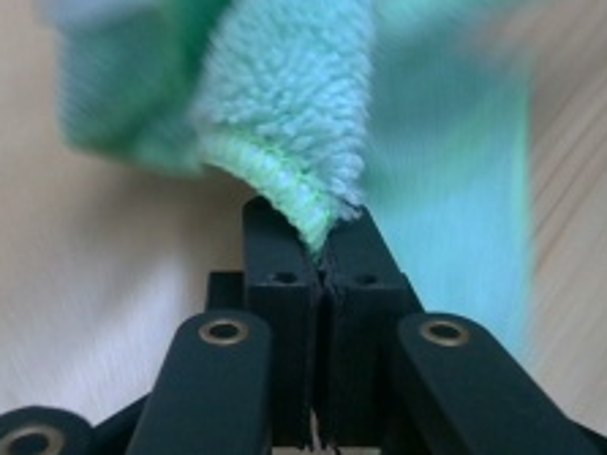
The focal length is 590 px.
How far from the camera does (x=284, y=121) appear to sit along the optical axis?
0.109m

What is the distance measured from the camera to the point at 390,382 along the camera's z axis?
8.4 centimetres

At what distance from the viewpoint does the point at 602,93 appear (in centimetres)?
22.0

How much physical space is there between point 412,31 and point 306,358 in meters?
0.156

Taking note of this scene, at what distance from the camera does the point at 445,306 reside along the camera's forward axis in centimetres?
15.9

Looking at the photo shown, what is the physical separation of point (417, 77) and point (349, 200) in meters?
0.104

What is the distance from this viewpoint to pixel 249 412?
0.063 metres

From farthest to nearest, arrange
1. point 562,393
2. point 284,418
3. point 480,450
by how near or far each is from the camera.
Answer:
point 562,393 > point 284,418 > point 480,450

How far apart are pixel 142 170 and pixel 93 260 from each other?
0.098 ft

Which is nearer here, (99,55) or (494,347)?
(494,347)

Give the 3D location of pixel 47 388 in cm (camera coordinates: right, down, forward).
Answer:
(-5.8, 3.6, 12.8)

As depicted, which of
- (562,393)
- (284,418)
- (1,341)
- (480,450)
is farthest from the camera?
(562,393)

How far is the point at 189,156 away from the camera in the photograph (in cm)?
14.1

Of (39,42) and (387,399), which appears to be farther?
(39,42)

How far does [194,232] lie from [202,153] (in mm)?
37

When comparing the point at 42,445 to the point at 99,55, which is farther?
the point at 99,55

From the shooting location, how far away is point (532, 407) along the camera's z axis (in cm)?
6.5

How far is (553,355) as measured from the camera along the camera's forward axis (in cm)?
16.0

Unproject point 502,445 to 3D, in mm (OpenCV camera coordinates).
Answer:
(19, 22, 59)

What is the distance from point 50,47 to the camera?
17.8 centimetres

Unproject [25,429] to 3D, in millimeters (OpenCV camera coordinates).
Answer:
(-30, 22, 61)

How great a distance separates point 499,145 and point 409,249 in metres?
0.055
